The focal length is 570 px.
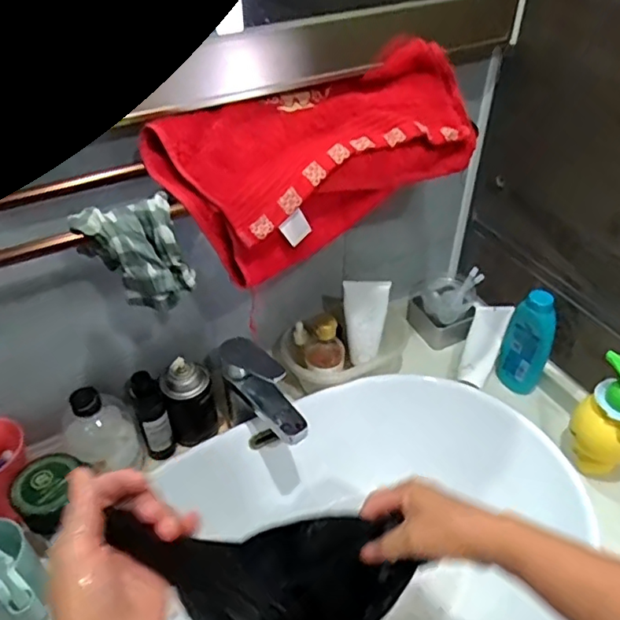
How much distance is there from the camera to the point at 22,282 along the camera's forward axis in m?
0.575

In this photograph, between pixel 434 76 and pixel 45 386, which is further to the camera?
pixel 45 386

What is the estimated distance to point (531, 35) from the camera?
2.182ft

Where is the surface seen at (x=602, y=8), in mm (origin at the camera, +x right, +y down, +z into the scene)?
(303, -313, 587)

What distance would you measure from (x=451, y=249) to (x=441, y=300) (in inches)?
3.35

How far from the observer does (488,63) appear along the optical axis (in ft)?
2.369

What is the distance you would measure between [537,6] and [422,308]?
0.429m

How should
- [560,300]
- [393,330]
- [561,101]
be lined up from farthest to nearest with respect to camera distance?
[393,330], [560,300], [561,101]

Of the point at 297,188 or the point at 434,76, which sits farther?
the point at 434,76

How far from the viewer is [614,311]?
69.4 centimetres

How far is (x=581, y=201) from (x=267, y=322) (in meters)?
0.448

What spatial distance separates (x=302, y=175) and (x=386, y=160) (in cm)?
9.8

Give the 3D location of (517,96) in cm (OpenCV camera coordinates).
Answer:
(26.3, -27.1, 71.7)

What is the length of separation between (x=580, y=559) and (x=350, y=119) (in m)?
0.437

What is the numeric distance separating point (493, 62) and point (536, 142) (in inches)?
4.53

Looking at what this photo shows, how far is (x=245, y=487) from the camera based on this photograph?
73.0 cm

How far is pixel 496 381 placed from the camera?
84.3cm

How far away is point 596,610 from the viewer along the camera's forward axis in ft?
1.244

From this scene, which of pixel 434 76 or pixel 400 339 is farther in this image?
pixel 400 339

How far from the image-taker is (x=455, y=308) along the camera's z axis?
0.885 m

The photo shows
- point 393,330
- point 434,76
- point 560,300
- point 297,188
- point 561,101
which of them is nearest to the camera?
point 297,188

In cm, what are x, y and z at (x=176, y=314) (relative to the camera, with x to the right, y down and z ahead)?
(-16.9, 0.5, 71.7)

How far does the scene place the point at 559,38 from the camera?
0.641 m
